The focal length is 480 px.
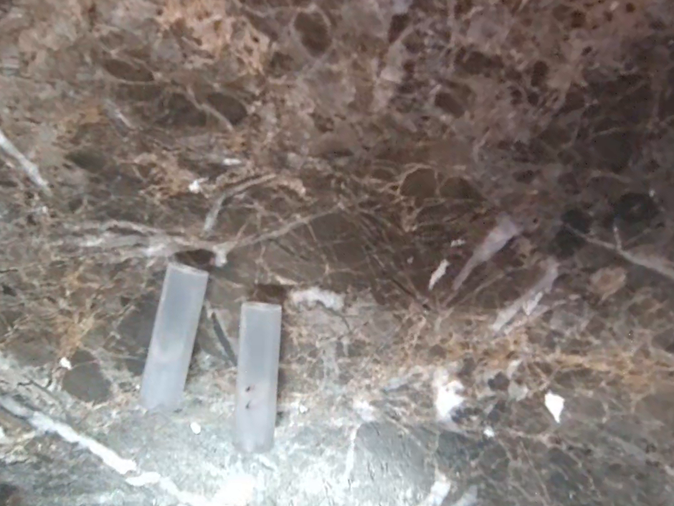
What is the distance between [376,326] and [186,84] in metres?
0.083

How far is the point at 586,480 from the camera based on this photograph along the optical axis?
0.463 ft

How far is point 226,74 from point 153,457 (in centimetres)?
11.5

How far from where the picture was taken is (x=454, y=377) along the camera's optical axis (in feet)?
0.461

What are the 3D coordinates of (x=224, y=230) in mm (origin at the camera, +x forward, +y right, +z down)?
(142, -33, -6)

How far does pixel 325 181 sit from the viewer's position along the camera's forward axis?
0.447 feet

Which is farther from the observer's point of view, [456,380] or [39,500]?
[39,500]

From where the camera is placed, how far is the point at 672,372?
0.134 m

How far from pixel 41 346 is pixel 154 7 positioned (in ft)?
0.340

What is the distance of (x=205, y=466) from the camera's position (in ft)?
0.508

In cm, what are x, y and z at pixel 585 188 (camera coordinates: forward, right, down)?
(12.9, 6.5, -1.5)

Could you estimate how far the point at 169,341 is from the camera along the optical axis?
0.456ft

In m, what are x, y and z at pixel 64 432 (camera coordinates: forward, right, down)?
(0.159, -0.092, 0.057)

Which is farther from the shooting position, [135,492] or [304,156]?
[135,492]

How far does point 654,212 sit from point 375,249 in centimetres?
7.4

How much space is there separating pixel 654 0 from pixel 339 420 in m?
0.133

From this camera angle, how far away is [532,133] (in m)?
0.128

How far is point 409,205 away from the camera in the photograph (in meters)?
0.135

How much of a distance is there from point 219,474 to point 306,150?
0.101 metres

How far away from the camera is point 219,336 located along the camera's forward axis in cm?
14.7

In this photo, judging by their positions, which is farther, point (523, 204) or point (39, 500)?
point (39, 500)
